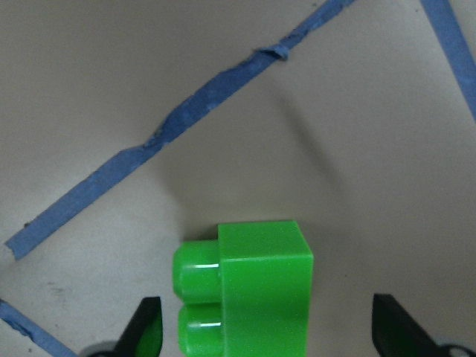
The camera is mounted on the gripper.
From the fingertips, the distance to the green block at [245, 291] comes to 1.0 inches.
